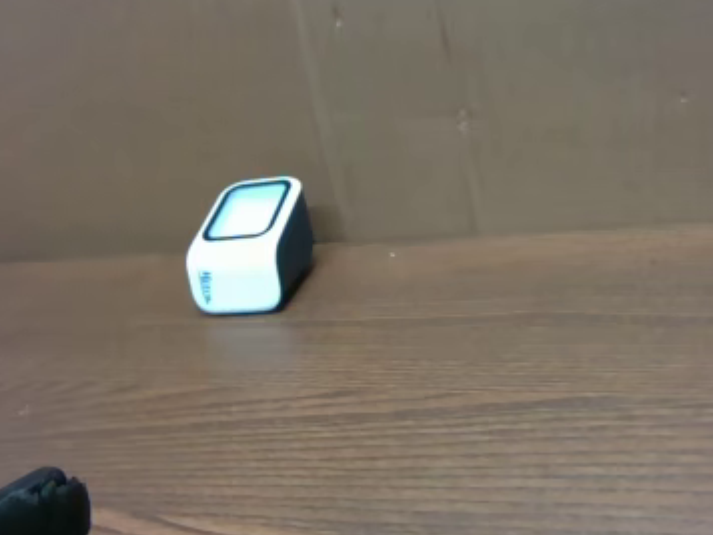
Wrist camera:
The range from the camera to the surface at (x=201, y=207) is 77.0 cm.
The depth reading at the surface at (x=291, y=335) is 54.4 cm.
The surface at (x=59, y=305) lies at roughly 72.6 cm from the camera.
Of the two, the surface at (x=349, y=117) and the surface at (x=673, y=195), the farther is the surface at (x=349, y=117).
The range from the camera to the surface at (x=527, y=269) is 55.5 cm.
